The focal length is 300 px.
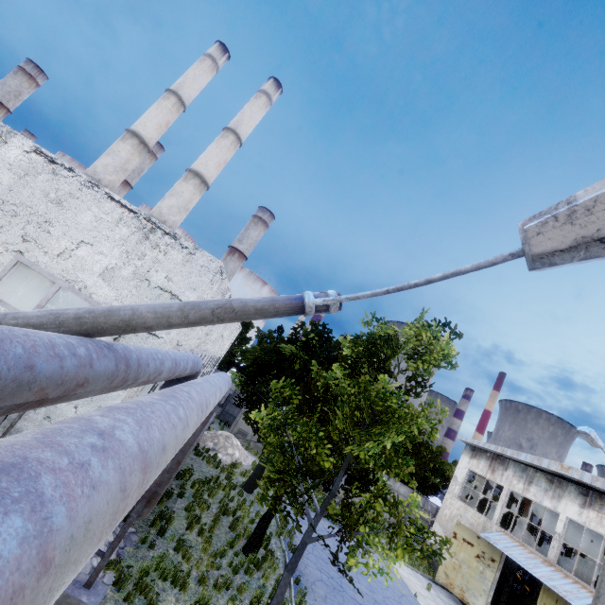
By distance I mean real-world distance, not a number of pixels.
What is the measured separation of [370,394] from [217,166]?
1172 inches

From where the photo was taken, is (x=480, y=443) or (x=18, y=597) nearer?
(x=18, y=597)

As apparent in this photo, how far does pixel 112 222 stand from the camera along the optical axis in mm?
8688

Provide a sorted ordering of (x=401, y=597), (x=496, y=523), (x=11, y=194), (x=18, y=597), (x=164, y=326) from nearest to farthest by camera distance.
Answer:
(x=18, y=597)
(x=164, y=326)
(x=11, y=194)
(x=401, y=597)
(x=496, y=523)

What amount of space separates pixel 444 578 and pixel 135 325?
1058 inches

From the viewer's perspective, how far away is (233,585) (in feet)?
30.8

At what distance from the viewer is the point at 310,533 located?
7.76 m

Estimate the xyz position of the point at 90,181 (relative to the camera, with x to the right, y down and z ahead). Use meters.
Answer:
(-6.18, -3.51, 8.80)

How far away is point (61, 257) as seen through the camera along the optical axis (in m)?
8.29

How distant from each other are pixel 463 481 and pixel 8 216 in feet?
106

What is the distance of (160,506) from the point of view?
1097cm

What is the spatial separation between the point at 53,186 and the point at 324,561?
60.6ft

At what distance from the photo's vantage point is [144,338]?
8.23 meters

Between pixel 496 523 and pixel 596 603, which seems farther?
pixel 496 523

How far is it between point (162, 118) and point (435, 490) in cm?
4887

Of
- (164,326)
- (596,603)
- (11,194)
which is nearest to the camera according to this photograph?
(164,326)

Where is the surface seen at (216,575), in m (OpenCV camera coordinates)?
(-2.66, 8.49, 9.41)

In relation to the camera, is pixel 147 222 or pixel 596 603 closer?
pixel 147 222

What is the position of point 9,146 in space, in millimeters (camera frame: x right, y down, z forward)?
(-8342, -4434, 8625)

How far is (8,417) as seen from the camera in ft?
24.3

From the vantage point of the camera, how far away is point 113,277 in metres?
8.41

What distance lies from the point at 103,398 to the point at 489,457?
27.9 metres

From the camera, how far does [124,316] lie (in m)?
3.00
